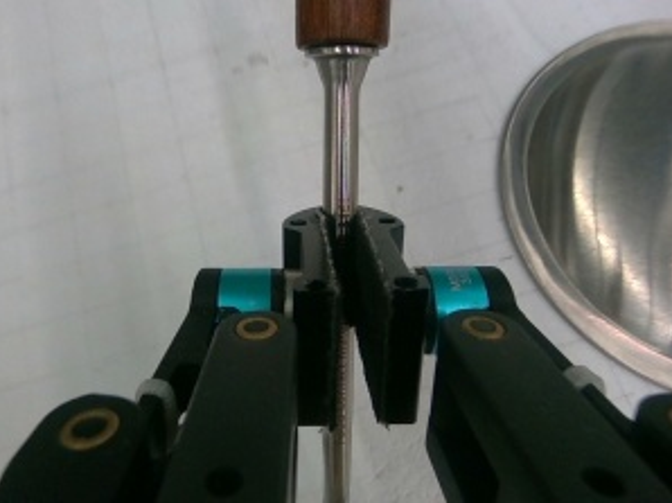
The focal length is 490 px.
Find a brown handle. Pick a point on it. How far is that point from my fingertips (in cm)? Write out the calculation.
Where the fingertips would meet: at (327, 260), depth ≈ 11.2 cm
Brown handle: at (343, 1), depth ≈ 8.9 cm
Forward = object depth - fingertip depth = 8.9 - 11.2 = -2.3 cm
Right of the fingertips ≈ 0.1 cm
Down from the fingertips ≈ -4.9 cm
Total distance = √(forward² + right² + down²) = √((-2.3)² + 0.1² + (-4.9)²) = 5.4 cm
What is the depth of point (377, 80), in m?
0.20
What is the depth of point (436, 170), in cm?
18.1
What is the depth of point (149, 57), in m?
0.21
